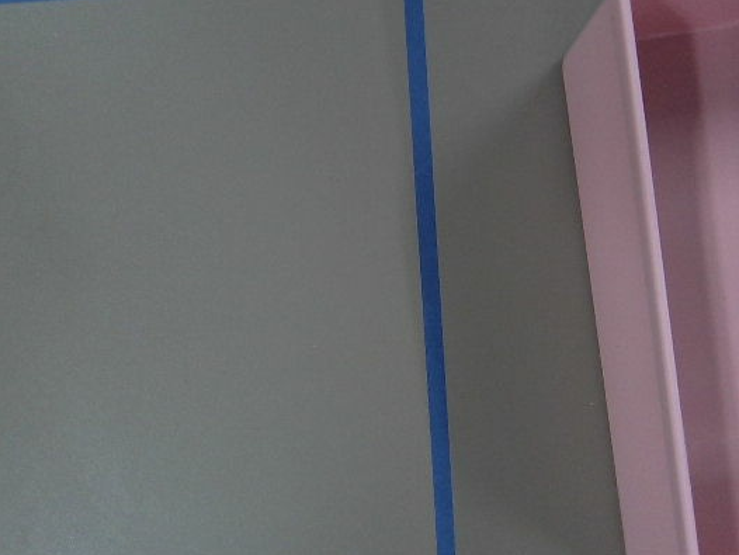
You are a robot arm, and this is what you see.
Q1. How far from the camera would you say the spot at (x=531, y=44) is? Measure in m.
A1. 0.347 metres.

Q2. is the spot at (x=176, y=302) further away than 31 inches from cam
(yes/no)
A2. No.

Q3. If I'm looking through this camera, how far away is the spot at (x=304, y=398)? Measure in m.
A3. Somewhere near 0.355 metres.

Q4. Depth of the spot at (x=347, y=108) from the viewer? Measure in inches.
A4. Maybe 13.7 inches.

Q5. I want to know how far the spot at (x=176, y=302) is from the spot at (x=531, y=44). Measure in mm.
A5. About 235 millimetres.

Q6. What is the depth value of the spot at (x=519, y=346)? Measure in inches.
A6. 14.0 inches or so.

